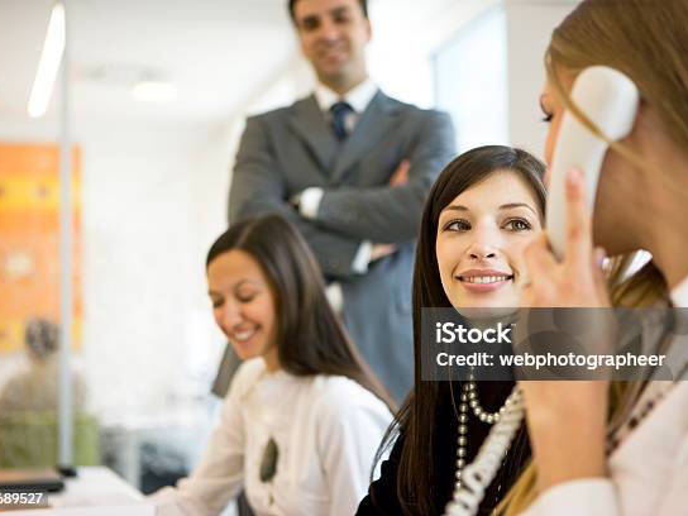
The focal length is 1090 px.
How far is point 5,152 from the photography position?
368 centimetres

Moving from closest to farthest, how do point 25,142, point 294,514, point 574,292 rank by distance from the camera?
point 574,292 < point 294,514 < point 25,142

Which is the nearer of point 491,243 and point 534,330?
point 534,330

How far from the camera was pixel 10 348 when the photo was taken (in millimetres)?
3686

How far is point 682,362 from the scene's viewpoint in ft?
2.38

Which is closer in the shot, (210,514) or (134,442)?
(210,514)

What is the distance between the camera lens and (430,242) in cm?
133

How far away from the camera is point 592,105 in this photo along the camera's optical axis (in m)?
0.73

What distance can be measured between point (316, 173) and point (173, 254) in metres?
1.43

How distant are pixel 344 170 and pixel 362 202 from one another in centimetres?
16

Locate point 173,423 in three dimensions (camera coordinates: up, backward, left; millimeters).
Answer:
(-564, -3744, 581)

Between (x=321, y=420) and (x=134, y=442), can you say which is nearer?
(x=321, y=420)

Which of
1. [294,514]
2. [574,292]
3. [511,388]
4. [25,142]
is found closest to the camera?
[574,292]

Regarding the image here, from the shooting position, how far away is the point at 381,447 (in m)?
1.39

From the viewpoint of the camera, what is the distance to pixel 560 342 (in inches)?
31.5

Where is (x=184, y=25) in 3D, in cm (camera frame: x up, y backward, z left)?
(80, -377, 55)

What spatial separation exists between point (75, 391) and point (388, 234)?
183cm

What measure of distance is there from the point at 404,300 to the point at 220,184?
1383 millimetres

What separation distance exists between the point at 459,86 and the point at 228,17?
84 centimetres

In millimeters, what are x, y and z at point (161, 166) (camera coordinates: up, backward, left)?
(309, -3692, 616)

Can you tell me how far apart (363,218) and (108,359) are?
177 cm

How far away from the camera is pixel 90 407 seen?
3.82m

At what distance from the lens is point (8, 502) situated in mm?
1466
